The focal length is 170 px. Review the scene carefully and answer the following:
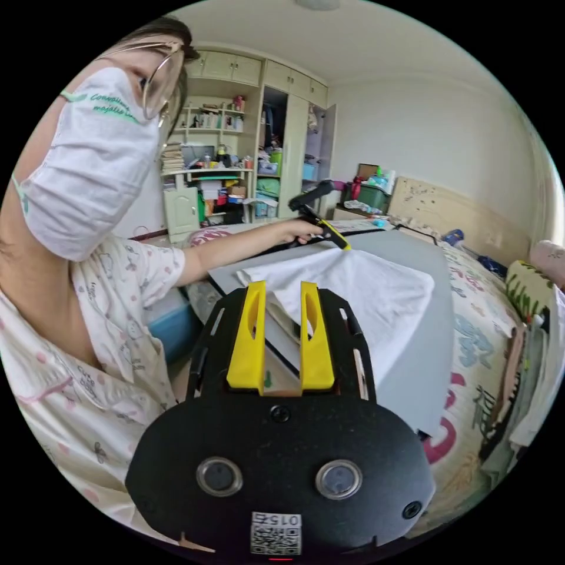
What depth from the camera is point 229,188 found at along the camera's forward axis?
245.7cm

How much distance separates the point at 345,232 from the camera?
78.2 cm

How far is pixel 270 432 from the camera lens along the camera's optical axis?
3.9 centimetres

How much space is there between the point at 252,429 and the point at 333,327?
0.06m

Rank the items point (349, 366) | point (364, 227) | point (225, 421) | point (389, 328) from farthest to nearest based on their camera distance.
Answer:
point (364, 227) > point (389, 328) > point (349, 366) > point (225, 421)

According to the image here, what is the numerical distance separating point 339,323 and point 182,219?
267.3cm

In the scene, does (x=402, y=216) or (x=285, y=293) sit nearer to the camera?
(x=285, y=293)

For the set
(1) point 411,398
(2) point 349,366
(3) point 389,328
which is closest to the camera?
(2) point 349,366

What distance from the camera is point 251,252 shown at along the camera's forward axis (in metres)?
0.40

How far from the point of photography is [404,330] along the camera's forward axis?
0.22m

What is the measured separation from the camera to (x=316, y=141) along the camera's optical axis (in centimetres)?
261.2

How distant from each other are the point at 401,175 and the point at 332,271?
9.387ft

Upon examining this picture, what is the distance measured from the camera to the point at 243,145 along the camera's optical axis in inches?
88.61

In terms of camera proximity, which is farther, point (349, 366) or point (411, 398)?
point (411, 398)

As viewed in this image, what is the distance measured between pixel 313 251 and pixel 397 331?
1.027 feet

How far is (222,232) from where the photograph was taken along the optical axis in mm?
666

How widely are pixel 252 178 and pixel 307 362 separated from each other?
9.751ft

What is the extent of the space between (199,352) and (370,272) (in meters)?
0.40

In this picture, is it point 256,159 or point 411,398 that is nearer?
point 411,398

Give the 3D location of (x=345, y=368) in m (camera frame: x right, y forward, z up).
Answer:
(0.028, 0.063, -0.034)

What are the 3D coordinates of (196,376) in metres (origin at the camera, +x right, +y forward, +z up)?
(-0.036, 0.061, -0.039)

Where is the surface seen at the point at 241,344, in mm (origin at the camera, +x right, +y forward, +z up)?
(-19, 74, -26)

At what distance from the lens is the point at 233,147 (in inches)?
91.50
